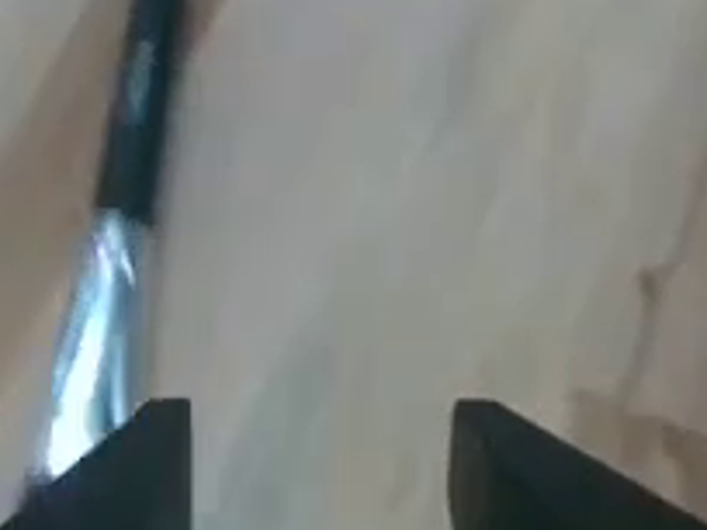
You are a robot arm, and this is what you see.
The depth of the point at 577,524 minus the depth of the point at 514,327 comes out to -11.9 cm.
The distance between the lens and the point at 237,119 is 22.1 cm.
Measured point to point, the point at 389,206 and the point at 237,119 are 3.6 cm apart.
